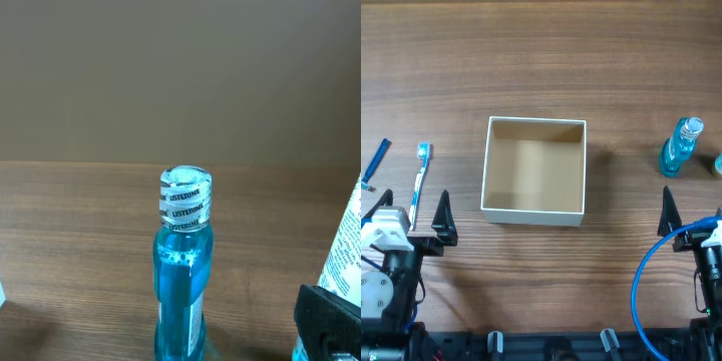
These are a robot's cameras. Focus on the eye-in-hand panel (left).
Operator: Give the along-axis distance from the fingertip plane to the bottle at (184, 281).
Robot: 80 mm
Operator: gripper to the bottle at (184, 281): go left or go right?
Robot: right
